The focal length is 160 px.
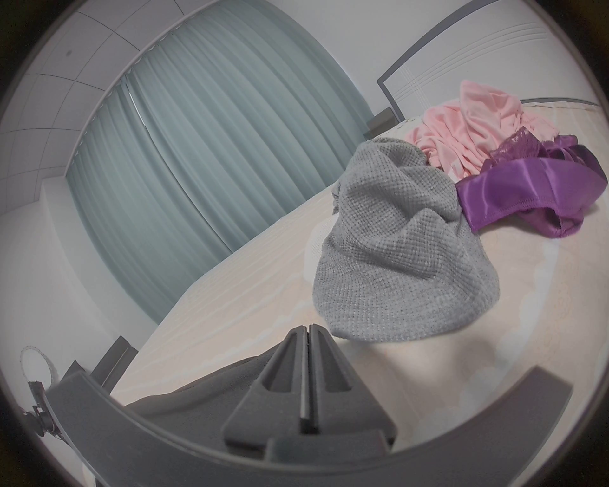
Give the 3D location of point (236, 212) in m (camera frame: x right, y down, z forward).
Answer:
(-0.561, -0.252, 1.272)

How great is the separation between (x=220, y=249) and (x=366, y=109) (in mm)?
1805

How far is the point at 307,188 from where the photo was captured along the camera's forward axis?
4.189ft

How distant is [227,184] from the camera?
3.930 feet

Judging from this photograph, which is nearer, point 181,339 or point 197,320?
point 181,339

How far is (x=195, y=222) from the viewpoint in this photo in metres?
1.263

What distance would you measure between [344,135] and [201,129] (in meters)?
1.179

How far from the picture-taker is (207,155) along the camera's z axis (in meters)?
1.103

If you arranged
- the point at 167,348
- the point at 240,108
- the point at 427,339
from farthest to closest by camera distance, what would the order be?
the point at 240,108, the point at 167,348, the point at 427,339

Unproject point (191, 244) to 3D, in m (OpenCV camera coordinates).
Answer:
(-1.031, 0.009, 1.318)

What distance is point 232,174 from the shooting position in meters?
1.177

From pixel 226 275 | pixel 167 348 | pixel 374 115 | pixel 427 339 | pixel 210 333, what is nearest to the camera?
pixel 427 339

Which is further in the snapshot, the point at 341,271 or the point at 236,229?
the point at 236,229

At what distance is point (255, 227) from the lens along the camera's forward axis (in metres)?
1.324

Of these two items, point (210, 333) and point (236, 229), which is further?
point (236, 229)

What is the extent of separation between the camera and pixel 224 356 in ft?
0.577

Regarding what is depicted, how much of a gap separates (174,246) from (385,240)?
1777 mm

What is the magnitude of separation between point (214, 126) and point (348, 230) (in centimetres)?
149.8

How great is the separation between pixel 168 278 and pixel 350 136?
89.15 inches

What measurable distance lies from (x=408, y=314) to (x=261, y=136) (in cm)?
139.8

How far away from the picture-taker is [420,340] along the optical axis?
0.080 metres

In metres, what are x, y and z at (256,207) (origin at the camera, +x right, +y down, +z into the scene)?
(-0.391, -0.288, 1.276)

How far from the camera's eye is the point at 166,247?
1.313 meters
